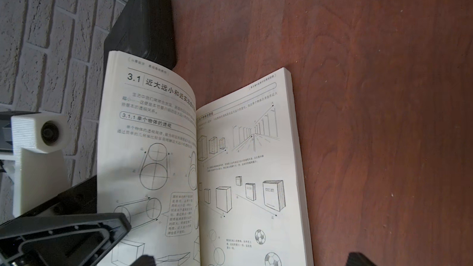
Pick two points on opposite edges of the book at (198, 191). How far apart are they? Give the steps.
Physical size: about 21.4 cm
Edge pixels: (97, 191), (305, 191)
Apparent size = 305 - 97 = 208 px
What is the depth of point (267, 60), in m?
0.27
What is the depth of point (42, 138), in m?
0.19
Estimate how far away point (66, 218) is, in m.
0.18
